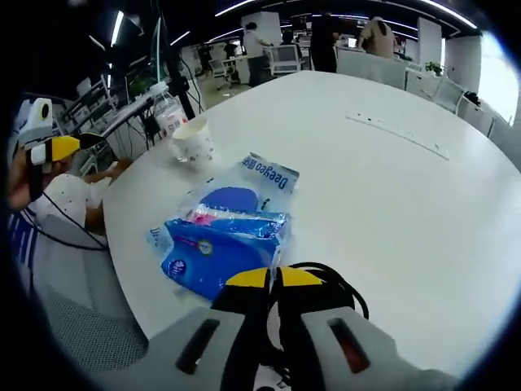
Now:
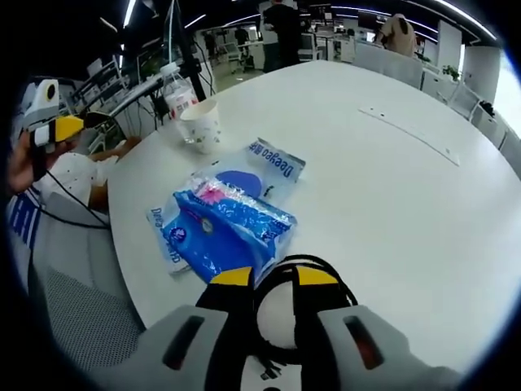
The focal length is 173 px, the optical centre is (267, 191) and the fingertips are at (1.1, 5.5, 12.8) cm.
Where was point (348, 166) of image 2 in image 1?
[341, 173]
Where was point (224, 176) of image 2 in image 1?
[220, 193]
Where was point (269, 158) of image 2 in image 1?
[263, 172]
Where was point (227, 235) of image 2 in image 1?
[230, 247]
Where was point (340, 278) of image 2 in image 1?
[346, 282]
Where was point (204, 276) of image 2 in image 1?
[207, 295]
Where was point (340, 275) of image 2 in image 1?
[345, 279]
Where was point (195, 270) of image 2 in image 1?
[197, 292]
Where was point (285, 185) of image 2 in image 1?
[281, 197]
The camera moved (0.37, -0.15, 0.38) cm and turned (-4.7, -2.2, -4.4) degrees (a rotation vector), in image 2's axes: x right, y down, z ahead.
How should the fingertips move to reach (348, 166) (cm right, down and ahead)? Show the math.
In image 1: (341, 173)
Lens distortion: small
Corrected for the turn = (341, 173) rotated by (4.7, 2.2, 4.4) degrees = (352, 164)
Parallax in x = 352 − 348 = 4 px, too small to triangulate
Depth by eye ≈ 23.9 cm
Right of the camera ≈ 12.2 cm
Down from the camera ≈ -3.7 cm
From the fingertips = (right, down, depth) − fingertips = (12.2, -3.7, 23.9) − (1.1, 5.5, 12.8) = (11.1, -9.2, 11.1) cm
Between the fingers? no
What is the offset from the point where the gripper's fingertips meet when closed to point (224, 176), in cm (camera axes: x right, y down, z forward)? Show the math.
In image 1: (220, 193)
Lens distortion: small
Corrected for the turn = (220, 193) rotated by (4.7, 2.2, 4.4) degrees = (227, 176)
Parallax in x = 227 − 224 = 3 px, too small to triangulate
Depth by eye ≈ 24.2 cm
Right of the camera ≈ -6.3 cm
Down from the camera ≈ -2.1 cm
From the fingertips = (right, down, depth) − fingertips = (-6.3, -2.1, 24.2) − (1.1, 5.5, 12.8) = (-7.4, -7.6, 11.4) cm
Between the fingers? no
